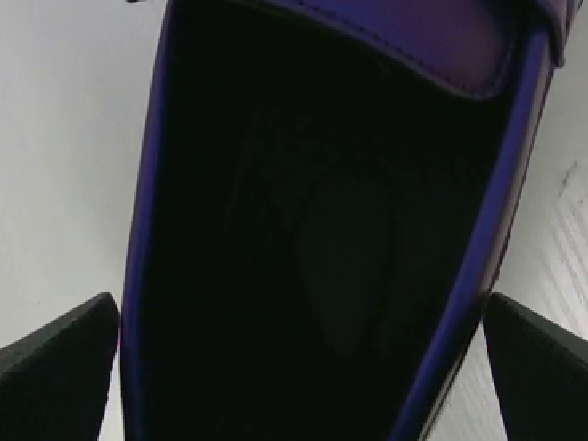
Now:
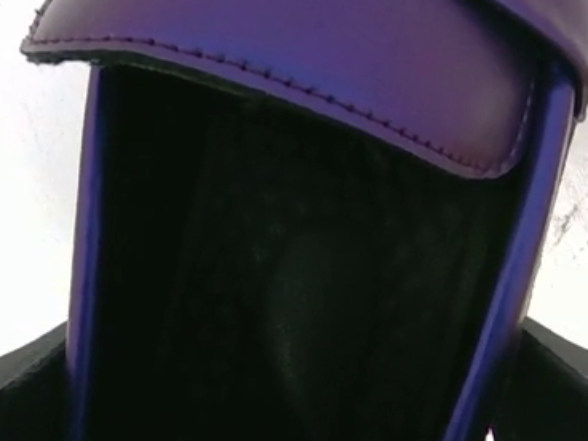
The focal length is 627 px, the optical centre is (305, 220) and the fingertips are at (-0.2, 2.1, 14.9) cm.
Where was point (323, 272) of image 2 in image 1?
[350, 207]
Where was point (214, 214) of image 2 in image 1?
[261, 158]
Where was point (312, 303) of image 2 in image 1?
[340, 233]
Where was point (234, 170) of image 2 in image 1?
[277, 121]
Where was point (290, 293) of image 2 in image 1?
[322, 225]
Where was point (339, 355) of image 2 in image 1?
[362, 276]
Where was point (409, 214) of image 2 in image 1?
[423, 160]
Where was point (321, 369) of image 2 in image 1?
[347, 289]
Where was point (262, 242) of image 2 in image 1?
[299, 181]
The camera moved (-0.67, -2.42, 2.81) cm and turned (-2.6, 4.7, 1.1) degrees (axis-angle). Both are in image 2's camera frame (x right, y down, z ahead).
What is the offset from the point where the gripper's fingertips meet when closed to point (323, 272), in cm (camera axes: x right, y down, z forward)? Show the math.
In image 1: (350, 207)
Lens distortion: small
Without the rotation = (350, 207) rotated by (2.6, -4.7, -1.1) degrees = (298, 178)
Disparity in y = 178 - 272 = -94 px
Pixels from centre = 178 - 220 = -42 px
Depth = (focal length * move down - pixels from centre * move ahead) / disparity = (627 * (-2.42) - (-42) * 2.81) / (-94) = (-1517.34 - (-118.02)) / (-94) = -1399.32 / (-94) = 14.9 cm
Right of the camera = (x - centre x) * depth / focal length = (323 - 305) * 14.9 / 627 = 0.4 cm
Down from the camera = (y - centre y) * depth / focal length = (272 - 220) * 14.9 / 627 = 1.2 cm
Offset = (right, down, depth) - fingertips = (0.4, 1.2, 14.9) - (-0.2, 2.1, 14.9) = (0.6, -0.9, 0.0) cm
Between the fingers? maybe
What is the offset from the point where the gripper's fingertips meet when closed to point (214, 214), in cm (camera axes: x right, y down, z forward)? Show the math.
In image 1: (261, 158)
Lens distortion: small
Without the rotation = (261, 158) rotated by (2.6, -4.7, -1.1) degrees = (207, 130)
Disparity in y = 130 - 214 = -84 px
Pixels from centre = 130 - 220 = -90 px
Depth = (focal length * move down - pixels from centre * move ahead) / disparity = (627 * (-2.42) - (-90) * 2.81) / (-84) = (-1517.34 - (-252.9)) / (-84) = -1264.44 / (-84) = 15.1 cm
Right of the camera = (x - centre x) * depth / focal length = (214 - 305) * 15.1 / 627 = -2.2 cm
Down from the camera = (y - centre y) * depth / focal length = (214 - 220) * 15.1 / 627 = -0.1 cm
Offset = (right, down, depth) - fingertips = (-2.2, -0.1, 15.1) - (-0.2, 2.1, 14.9) = (-2.0, -2.2, 0.2) cm
Between the fingers? no
